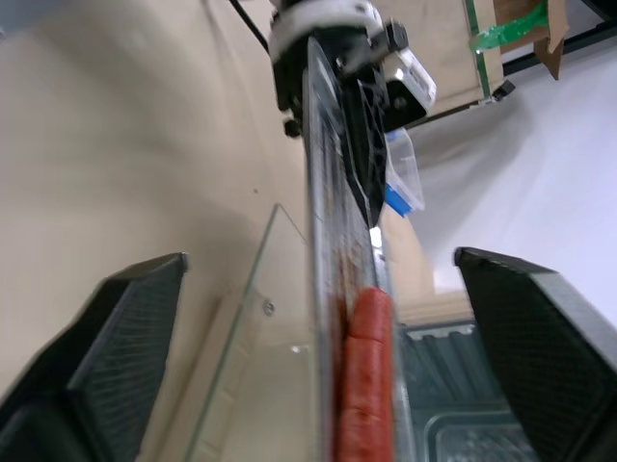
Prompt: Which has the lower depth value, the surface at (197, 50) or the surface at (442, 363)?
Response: surface at (197, 50)

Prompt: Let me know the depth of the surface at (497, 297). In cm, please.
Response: 8.1

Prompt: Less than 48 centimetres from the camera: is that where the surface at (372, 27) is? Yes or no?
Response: Yes

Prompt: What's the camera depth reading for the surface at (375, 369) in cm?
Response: 11.3

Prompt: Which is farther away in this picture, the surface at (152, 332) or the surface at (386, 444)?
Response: surface at (386, 444)

